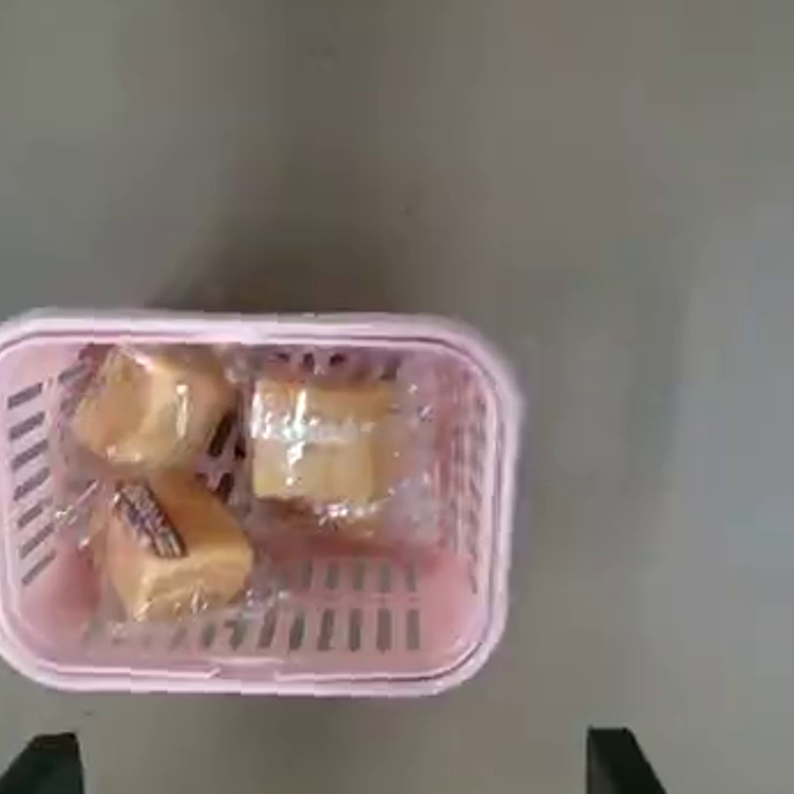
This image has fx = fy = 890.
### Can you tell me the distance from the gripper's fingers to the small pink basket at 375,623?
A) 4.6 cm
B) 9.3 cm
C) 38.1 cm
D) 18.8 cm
C) 38.1 cm

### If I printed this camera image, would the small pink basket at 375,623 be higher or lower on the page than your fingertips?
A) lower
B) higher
B) higher

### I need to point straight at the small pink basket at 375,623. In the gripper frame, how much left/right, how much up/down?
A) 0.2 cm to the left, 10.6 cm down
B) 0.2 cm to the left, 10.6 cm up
A) 0.2 cm to the left, 10.6 cm down

